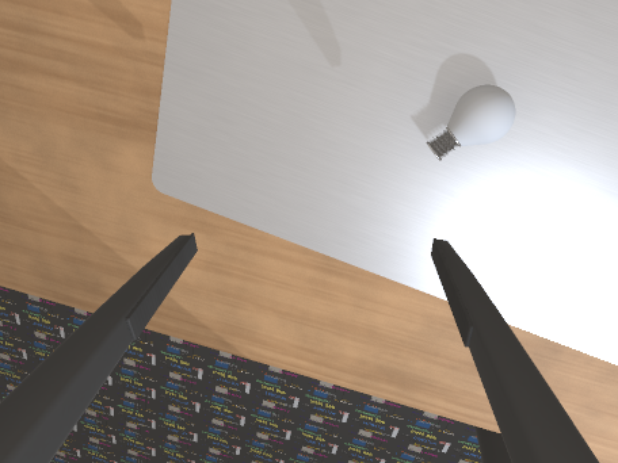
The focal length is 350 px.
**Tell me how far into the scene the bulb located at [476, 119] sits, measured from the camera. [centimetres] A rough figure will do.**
14

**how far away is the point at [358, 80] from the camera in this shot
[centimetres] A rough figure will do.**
17

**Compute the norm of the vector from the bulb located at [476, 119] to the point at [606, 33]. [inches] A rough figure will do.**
3

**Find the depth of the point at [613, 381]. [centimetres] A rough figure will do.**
21

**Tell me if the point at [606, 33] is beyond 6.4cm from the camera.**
Yes

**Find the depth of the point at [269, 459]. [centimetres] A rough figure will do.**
150

